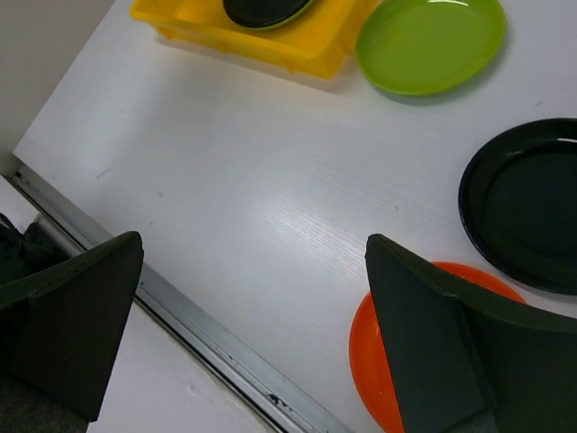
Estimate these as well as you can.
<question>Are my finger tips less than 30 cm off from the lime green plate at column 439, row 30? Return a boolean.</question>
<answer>False</answer>
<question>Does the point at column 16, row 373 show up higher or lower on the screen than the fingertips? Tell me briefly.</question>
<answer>The point at column 16, row 373 is lower in the picture.</answer>
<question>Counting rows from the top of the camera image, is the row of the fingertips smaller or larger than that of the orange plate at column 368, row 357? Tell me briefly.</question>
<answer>The row number is smaller for the fingertips.</answer>
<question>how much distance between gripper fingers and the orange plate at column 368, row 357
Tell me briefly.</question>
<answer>The orange plate at column 368, row 357 lies roughly 9.7 in from the fingertips.</answer>
